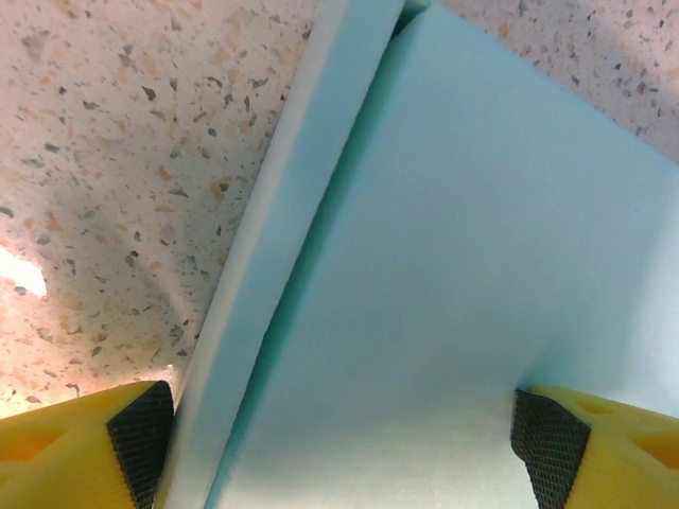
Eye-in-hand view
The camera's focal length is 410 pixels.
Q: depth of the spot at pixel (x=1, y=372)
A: Its depth is about 0.092 metres.
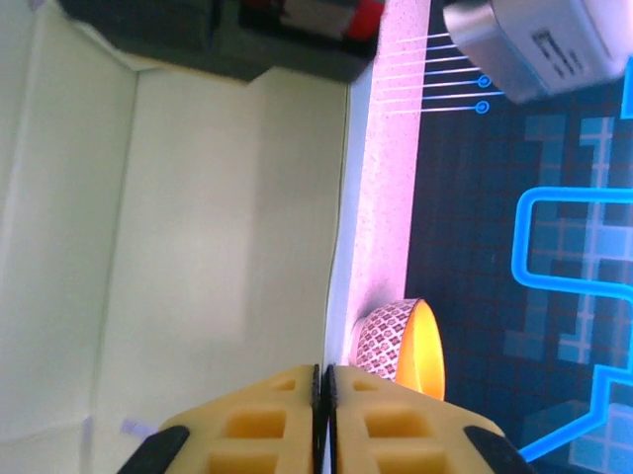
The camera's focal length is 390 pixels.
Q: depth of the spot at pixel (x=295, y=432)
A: Its depth is about 0.061 metres.
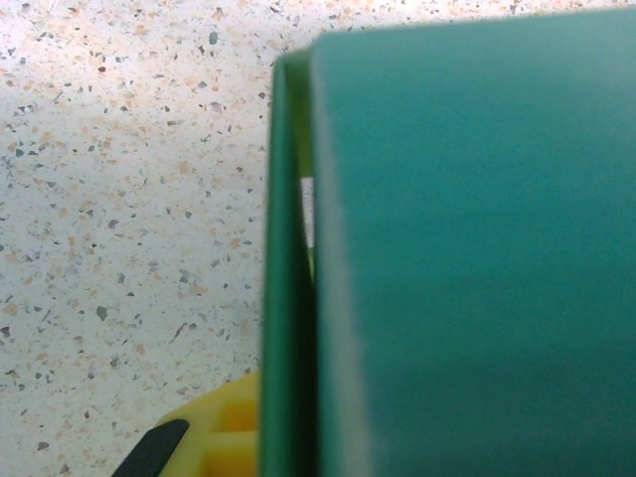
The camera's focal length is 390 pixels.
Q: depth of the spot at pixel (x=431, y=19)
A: Its depth is about 0.157 metres.
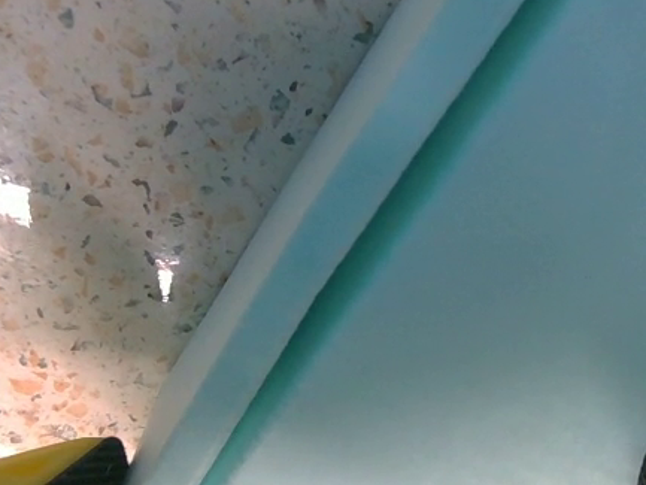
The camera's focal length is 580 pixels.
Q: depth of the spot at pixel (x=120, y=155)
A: Its depth is about 0.099 metres.
